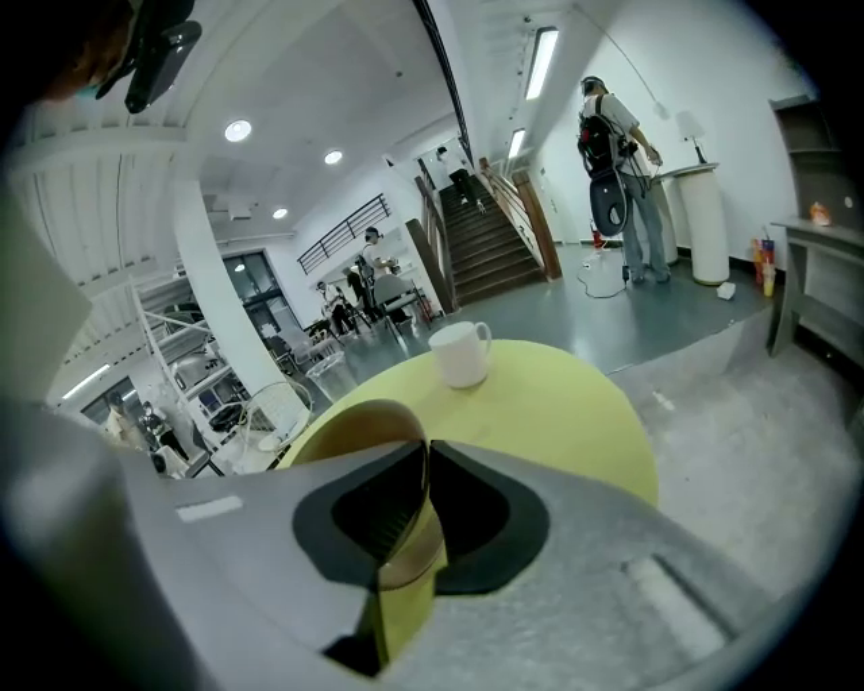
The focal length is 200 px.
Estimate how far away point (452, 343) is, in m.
0.310
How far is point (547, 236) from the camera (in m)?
1.927
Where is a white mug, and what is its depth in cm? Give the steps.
Position in the image: (462, 354)
Edge pixels: (434, 354), (489, 354)
Size in the image = 489 - 434 = 55 px
Real size ~ 9.4 cm
Distance = focal length * real size / size in the image = 200 * 9.4 / 55 = 34.2 cm
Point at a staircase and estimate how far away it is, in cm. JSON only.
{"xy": [494, 249], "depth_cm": 287.4}
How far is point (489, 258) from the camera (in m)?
2.813
